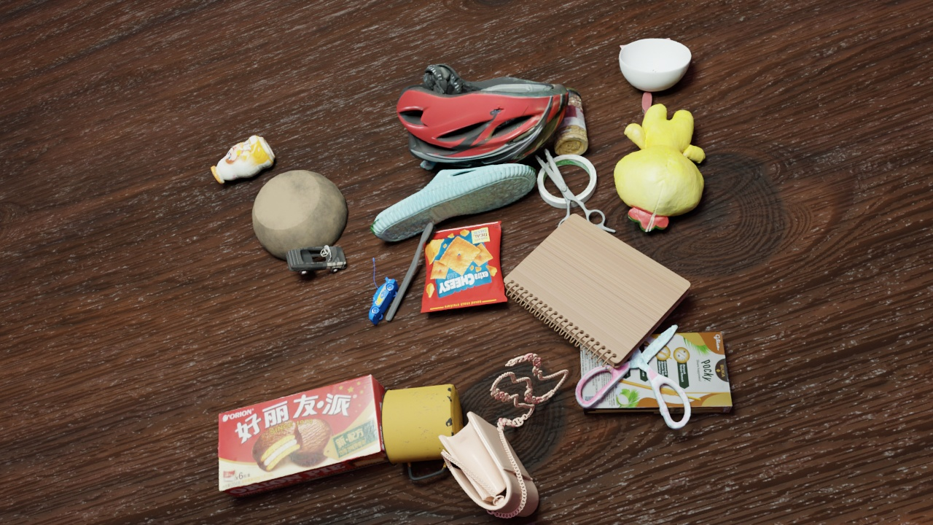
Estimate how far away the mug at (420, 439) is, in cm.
89.6
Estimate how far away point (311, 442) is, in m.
0.91
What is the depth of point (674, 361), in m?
0.88
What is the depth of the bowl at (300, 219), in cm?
112.7
